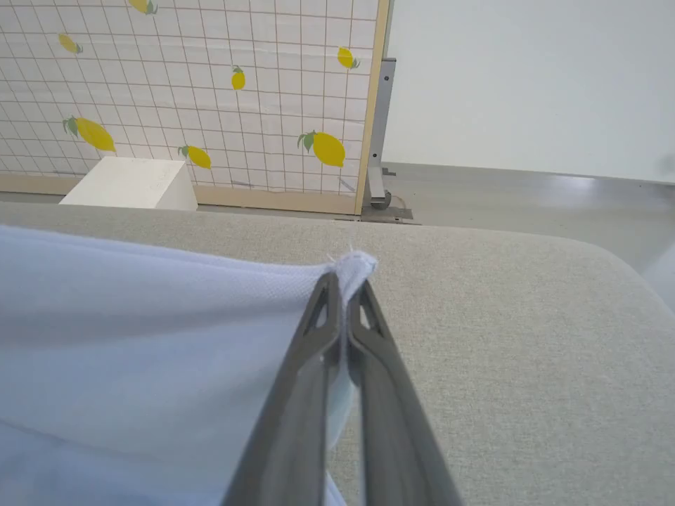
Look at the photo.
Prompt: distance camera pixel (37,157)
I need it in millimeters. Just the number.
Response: 909

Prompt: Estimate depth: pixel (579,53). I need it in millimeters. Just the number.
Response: 885

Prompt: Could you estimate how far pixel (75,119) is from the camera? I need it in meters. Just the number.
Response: 0.83

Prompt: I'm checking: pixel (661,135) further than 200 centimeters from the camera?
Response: no

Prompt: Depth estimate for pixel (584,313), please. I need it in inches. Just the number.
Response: 14

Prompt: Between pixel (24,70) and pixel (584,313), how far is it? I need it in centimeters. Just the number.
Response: 116

